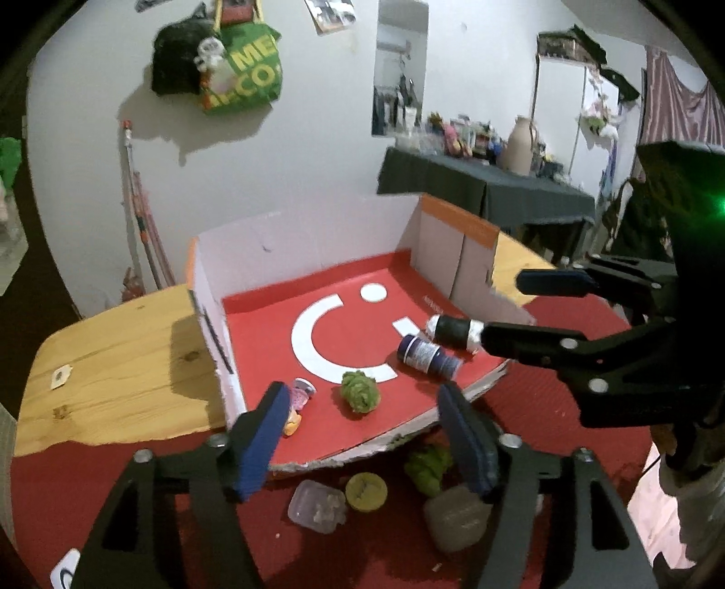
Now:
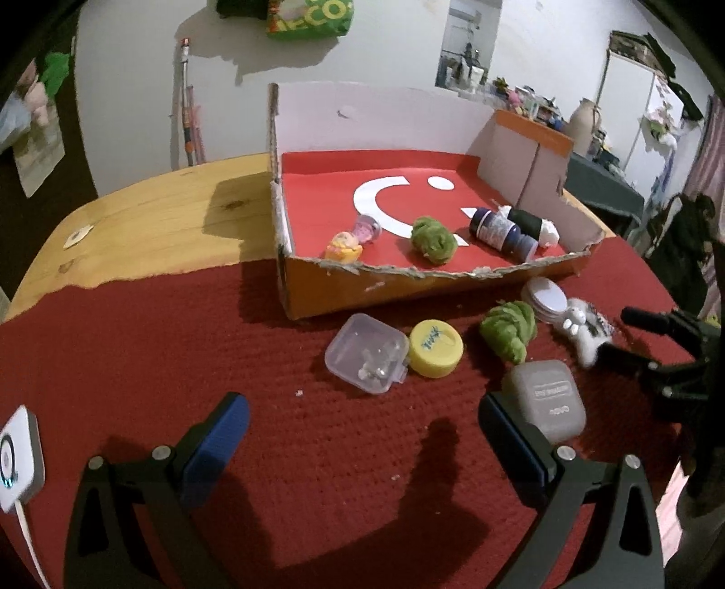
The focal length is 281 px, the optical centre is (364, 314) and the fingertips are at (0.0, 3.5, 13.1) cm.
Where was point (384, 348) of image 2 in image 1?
[327, 503]
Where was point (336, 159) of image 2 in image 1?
[271, 292]
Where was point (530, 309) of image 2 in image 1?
[443, 449]
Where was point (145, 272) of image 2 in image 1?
[134, 436]
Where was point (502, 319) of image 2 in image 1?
[418, 464]
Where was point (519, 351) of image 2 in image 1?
[432, 487]
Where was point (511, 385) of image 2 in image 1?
[427, 515]
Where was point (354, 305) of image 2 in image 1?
[302, 473]
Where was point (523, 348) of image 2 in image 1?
[437, 483]
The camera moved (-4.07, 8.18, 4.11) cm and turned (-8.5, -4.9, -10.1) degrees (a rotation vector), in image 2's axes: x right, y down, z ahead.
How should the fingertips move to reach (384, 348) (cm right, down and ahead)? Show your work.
Match in image 1: (327, 503)
Lens distortion: too large to triangulate
Depth by eye: about 13.7 cm
Right of the camera = (x - centre x) * depth / focal length = (384 - 364) * 13.7 / 281 = 1.0 cm
Down from the camera = (y - centre y) * depth / focal length = (348 - 314) * 13.7 / 281 = 1.7 cm
From the fingertips = (right, down, depth) - fingertips = (1.0, 1.7, 13.7) - (0.0, 3.5, 13.1) = (1.0, -1.8, 0.6) cm
Between the fingers? maybe
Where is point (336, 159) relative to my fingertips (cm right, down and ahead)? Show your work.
Match in image 1: (271, 292)
Lens distortion: too large to triangulate
Depth by eye: about 27.5 cm
Right of the camera: about -3.0 cm
Down from the camera: about -17.0 cm
From the fingertips = (right, down, depth) - fingertips = (-3.0, -17.0, 27.5) - (0.0, 3.5, 13.1) = (-3.0, -20.5, 14.4) cm
Between the fingers? no
